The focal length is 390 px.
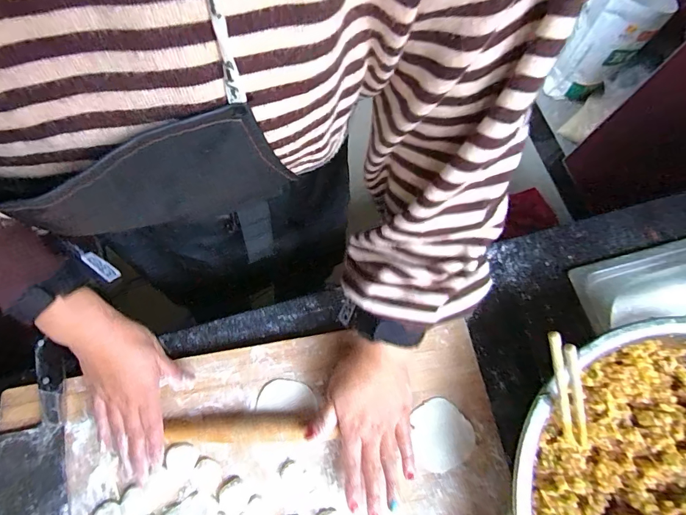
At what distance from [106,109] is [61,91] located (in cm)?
1.7

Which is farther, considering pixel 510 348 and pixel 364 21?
pixel 510 348

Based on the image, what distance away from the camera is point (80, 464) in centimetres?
40.4

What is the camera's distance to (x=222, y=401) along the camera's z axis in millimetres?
439

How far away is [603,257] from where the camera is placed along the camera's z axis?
54.4 centimetres

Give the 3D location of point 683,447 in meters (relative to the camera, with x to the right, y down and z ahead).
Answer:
(0.337, 0.189, 0.418)

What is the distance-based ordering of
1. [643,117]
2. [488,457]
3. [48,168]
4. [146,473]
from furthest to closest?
[643,117] → [488,457] → [146,473] → [48,168]

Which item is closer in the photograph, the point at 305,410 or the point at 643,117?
the point at 305,410

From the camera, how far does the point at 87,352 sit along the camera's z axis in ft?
1.20

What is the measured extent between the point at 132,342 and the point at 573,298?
521 mm

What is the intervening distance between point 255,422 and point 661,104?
125.2 cm

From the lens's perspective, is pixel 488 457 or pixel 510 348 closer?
pixel 488 457

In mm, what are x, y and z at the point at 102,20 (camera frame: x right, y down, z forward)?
(-88, -87, 138)

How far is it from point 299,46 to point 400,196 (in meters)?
0.18

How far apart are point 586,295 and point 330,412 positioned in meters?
0.36

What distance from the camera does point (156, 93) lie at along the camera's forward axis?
0.16 meters

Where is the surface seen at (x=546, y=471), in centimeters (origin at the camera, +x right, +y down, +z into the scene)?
(19.8, 21.1, 40.2)

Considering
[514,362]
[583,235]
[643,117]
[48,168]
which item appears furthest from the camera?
[643,117]

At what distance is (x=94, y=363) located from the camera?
14.58 inches

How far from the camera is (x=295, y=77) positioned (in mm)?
175

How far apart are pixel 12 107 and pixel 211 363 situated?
357 millimetres

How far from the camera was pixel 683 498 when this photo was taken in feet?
1.31

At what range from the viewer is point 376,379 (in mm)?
392
